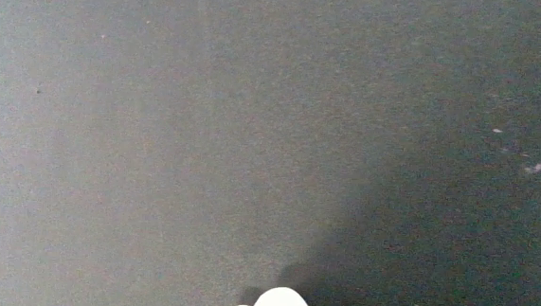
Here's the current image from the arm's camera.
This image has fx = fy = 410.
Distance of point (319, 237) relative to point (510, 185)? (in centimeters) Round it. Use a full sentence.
The actual distance between point (510, 185) and point (319, 237) is close to 4 cm.
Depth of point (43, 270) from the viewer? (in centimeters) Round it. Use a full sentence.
Seen from the camera, point (43, 270) lies at a depth of 17 cm.
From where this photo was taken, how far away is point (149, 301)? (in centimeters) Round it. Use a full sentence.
Looking through the camera, point (149, 301) is about 14 cm away.
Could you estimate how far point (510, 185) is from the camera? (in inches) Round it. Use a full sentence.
Point (510, 185) has a depth from the camera of 3 in.
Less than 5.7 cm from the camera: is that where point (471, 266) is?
nope
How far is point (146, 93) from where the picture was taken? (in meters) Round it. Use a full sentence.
Seen from the camera, point (146, 93) lies at a depth of 0.14 m.
